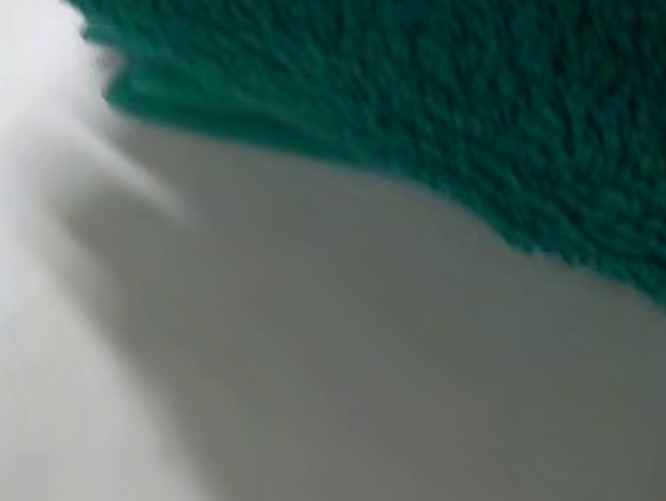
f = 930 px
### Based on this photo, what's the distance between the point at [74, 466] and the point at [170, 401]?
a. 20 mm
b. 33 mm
a. 20 mm

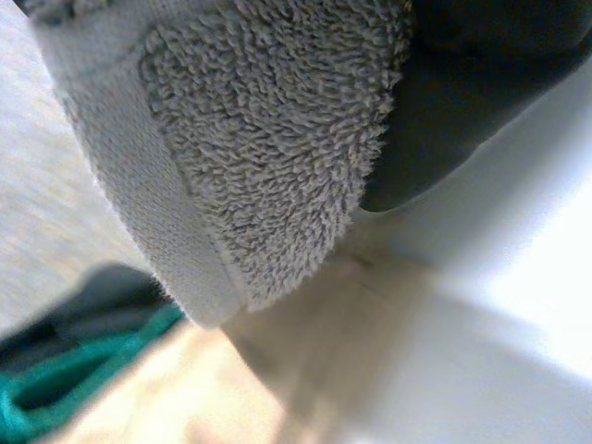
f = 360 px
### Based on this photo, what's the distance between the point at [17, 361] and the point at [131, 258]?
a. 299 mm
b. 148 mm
a. 299 mm

